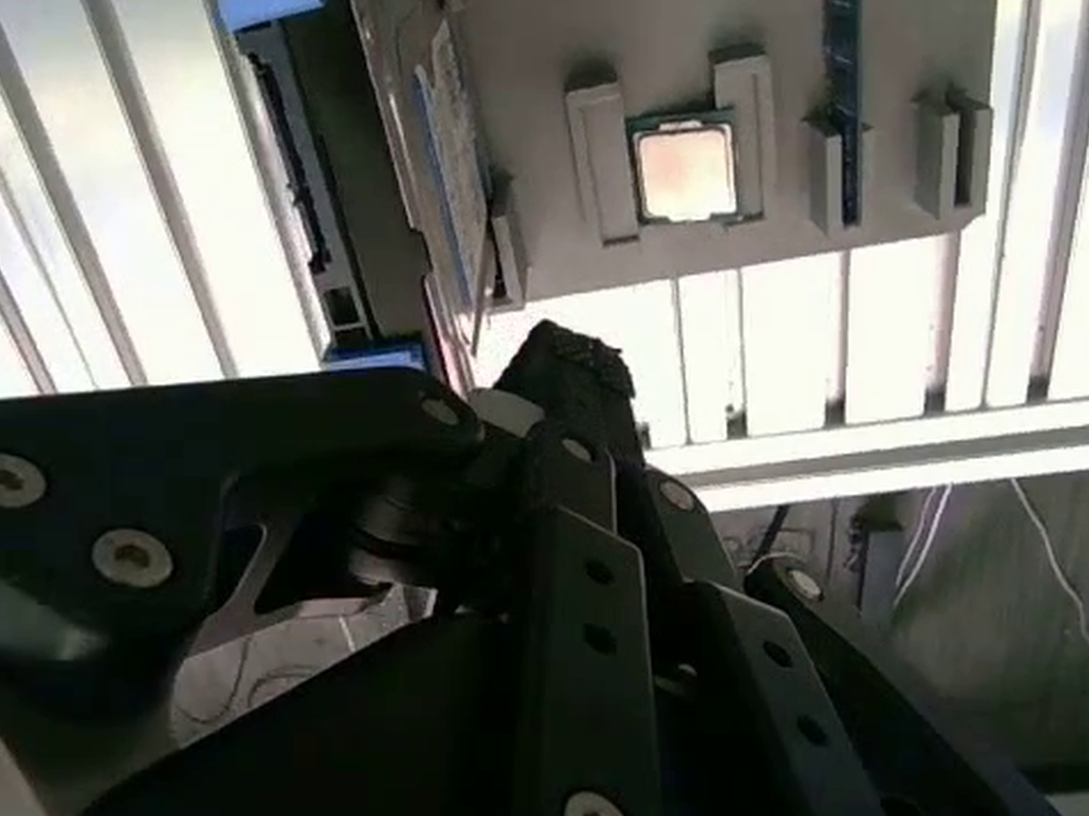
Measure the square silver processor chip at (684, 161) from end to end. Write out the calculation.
Physical size ≈ 3.3 cm
Edge pixels: (682, 123), (689, 221)
Size in the image = sqrt((689 - 682)^2 + (221 - 123)^2) = 98 px
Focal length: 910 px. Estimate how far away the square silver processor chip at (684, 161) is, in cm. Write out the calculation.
Depth = focal length * physical size / size in the image = 910 * 3.3 / 98 = 30.6 cm
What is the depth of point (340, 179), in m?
0.170
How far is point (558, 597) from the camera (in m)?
0.085
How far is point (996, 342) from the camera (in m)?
0.353
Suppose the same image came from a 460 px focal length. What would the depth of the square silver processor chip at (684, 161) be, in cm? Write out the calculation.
Depth = focal length * physical size / size in the image = 460 * 3.3 / 98 = 15.5 cm
